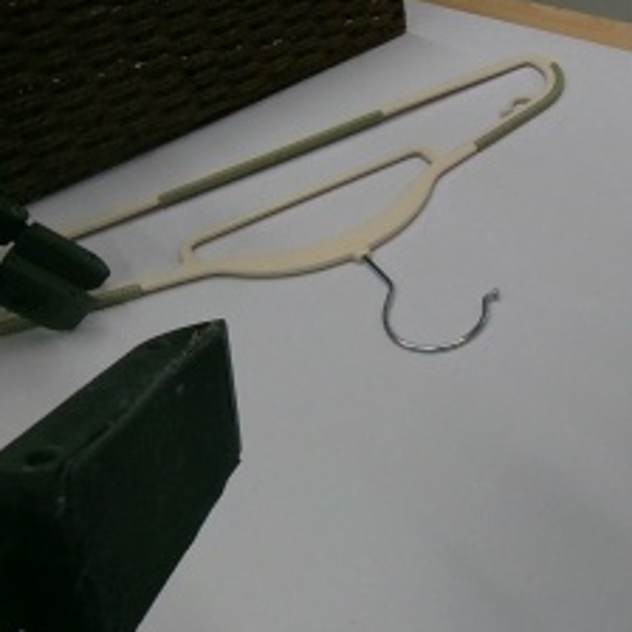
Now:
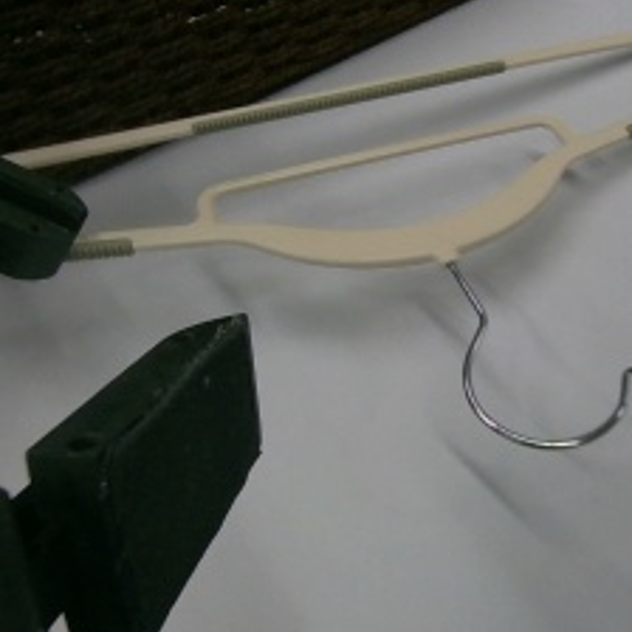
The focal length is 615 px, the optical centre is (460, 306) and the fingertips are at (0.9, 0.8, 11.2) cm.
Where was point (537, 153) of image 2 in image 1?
[415, 173]
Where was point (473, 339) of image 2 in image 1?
[386, 301]
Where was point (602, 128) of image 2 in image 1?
[458, 146]
